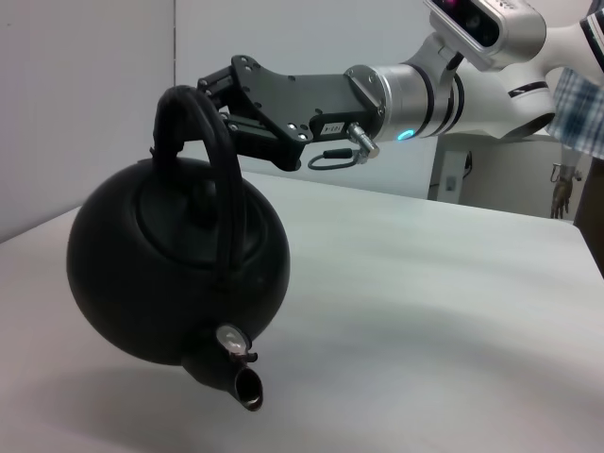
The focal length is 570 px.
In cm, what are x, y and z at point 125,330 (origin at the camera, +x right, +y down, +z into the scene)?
(-8.6, 5.1, 29.0)

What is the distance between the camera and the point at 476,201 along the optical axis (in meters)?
2.29

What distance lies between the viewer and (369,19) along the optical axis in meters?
0.78

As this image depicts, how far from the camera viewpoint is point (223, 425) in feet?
1.18

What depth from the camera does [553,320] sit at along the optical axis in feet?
1.69

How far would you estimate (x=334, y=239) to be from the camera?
2.165ft

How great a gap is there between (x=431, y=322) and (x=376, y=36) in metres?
0.45

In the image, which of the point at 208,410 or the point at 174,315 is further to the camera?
the point at 208,410

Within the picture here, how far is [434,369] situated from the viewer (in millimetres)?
432

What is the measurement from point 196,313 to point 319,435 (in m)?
0.13

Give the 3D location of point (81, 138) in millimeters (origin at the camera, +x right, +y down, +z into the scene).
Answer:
(-255, -108, 689)

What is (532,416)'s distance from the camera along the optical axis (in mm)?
388

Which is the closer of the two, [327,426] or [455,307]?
[327,426]

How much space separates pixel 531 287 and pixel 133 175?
1.405 feet

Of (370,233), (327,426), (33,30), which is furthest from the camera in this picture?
(370,233)

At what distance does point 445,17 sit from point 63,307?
1.197ft

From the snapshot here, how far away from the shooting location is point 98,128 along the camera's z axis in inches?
28.29

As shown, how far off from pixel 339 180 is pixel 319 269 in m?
0.32

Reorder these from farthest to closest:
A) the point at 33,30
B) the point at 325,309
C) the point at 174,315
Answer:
the point at 33,30 → the point at 325,309 → the point at 174,315

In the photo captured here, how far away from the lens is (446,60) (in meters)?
0.39

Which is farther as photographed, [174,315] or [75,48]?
[75,48]

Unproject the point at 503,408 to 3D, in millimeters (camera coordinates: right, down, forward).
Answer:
(141, 122, 395)

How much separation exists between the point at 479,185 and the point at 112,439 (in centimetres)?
211.8
